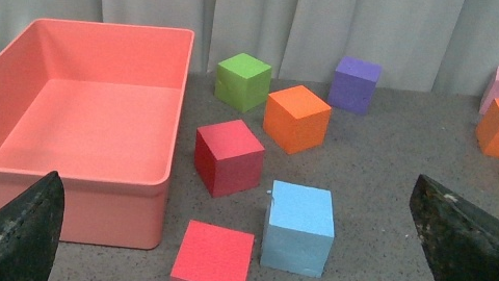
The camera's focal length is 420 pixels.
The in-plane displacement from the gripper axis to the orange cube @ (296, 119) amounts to 119 mm right and 205 mm down.
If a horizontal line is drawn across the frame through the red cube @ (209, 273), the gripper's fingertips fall above it.
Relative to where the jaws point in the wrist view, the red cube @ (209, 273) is 215 mm down.
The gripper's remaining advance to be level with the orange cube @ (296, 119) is 374 mm.
